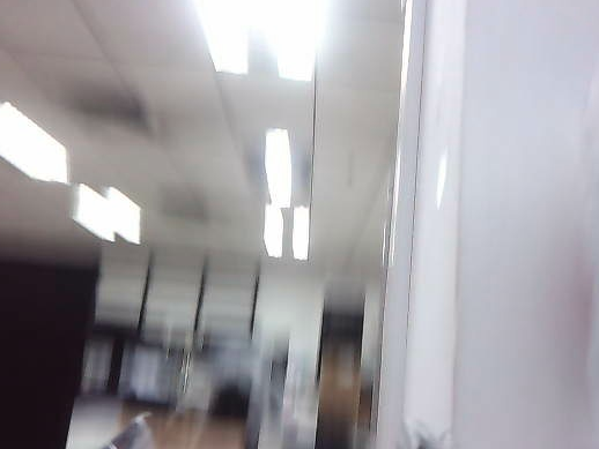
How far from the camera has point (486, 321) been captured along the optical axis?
541mm

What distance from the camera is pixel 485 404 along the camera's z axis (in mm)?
530

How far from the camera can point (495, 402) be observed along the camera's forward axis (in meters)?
0.528

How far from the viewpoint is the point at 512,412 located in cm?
52.2

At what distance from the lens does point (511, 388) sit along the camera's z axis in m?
0.525

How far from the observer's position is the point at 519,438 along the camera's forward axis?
0.517m

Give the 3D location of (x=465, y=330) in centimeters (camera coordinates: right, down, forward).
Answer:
(17.5, 11.2, 54.5)

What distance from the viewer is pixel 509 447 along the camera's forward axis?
1.699 feet

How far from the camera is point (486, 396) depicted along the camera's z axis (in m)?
0.530

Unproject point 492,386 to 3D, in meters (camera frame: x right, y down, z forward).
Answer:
(0.198, 0.166, 0.531)

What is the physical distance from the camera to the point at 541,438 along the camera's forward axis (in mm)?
510
